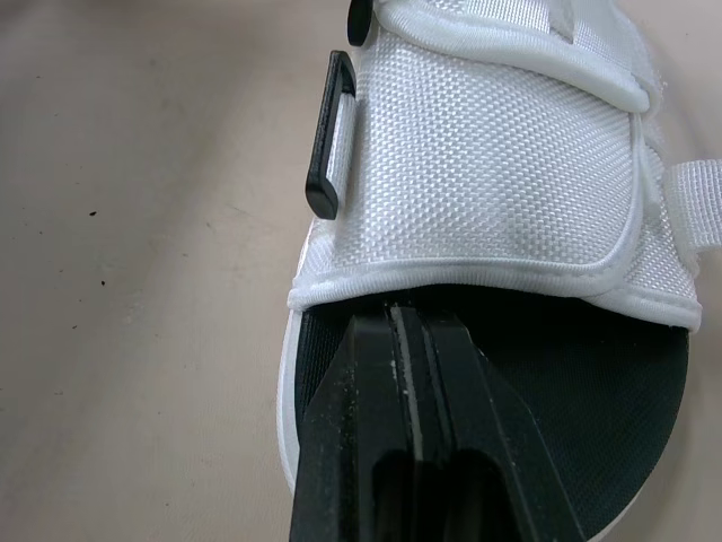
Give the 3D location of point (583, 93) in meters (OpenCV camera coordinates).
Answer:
(0.059, -0.048, 0.116)

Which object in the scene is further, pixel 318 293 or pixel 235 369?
pixel 235 369

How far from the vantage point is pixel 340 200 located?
0.096 m

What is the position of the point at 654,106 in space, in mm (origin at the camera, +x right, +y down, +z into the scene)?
(90, -52, 134)

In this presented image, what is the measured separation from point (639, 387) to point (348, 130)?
9.6 cm

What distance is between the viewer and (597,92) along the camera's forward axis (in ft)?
0.382

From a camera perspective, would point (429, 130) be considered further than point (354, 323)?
Yes

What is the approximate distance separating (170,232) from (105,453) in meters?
0.068

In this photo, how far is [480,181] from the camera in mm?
95

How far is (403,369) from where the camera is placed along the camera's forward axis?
0.066m

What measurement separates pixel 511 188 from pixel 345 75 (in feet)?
0.150

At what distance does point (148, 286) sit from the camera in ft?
0.445

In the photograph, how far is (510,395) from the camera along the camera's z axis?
6.6 centimetres

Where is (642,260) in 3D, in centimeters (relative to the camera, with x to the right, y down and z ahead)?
(7.2, -0.3, 11.2)

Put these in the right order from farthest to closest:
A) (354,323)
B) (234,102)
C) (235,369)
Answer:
(234,102), (235,369), (354,323)

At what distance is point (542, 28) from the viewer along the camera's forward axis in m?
0.110

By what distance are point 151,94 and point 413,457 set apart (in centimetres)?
17.3

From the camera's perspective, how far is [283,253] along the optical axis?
0.146 meters

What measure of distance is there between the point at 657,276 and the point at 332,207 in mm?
87

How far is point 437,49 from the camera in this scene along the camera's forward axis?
0.105m

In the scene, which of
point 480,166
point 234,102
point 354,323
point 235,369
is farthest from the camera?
point 234,102

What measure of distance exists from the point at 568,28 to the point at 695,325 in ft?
0.291
